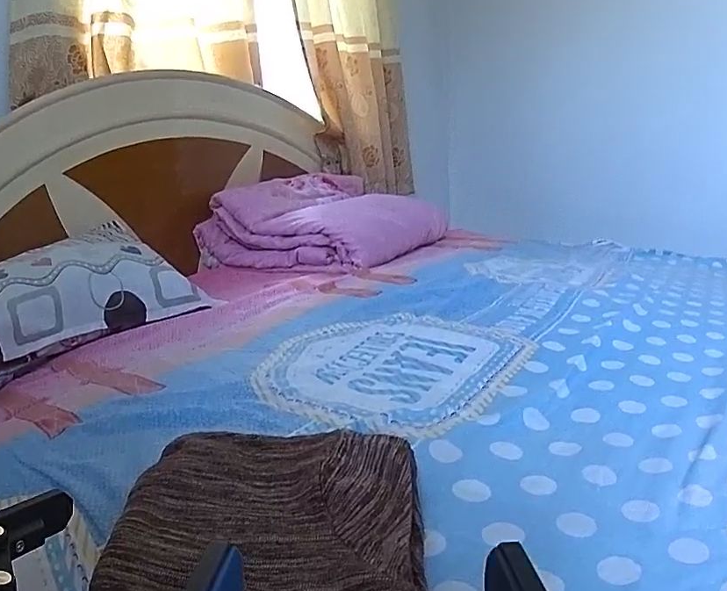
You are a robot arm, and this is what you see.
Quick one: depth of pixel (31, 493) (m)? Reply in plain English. Close to 0.4 m.
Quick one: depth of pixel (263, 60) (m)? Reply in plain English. Close to 1.5 m.
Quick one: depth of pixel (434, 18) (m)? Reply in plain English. Close to 2.4 m.
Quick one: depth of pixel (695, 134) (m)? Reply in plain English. Close to 1.9 m.
